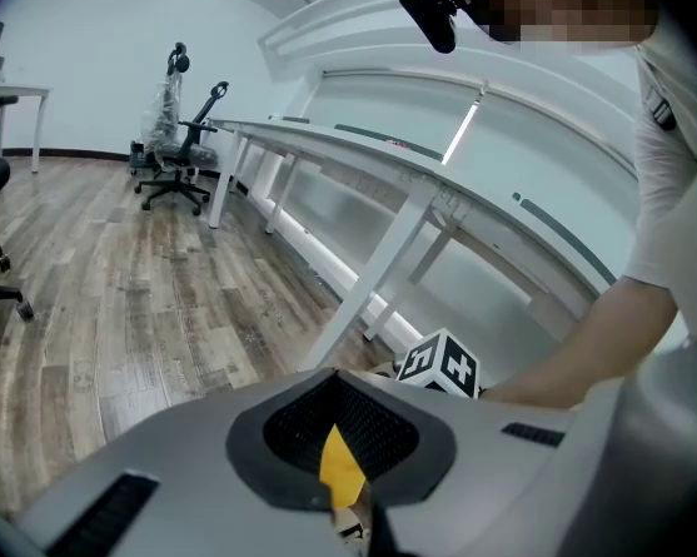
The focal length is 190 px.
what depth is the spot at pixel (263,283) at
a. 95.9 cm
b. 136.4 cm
a
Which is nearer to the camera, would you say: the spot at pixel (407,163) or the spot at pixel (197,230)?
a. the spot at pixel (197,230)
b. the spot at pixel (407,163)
b
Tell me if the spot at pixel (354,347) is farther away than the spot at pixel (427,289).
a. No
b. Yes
a
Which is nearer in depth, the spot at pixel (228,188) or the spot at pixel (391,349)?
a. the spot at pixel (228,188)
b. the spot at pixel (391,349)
b
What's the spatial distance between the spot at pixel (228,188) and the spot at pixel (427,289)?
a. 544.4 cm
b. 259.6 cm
b
